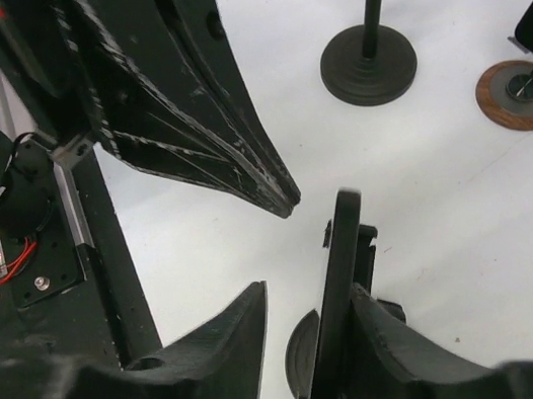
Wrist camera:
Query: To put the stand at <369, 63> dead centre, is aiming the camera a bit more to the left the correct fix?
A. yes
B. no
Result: B.
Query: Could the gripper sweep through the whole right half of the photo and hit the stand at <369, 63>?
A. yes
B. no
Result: A.
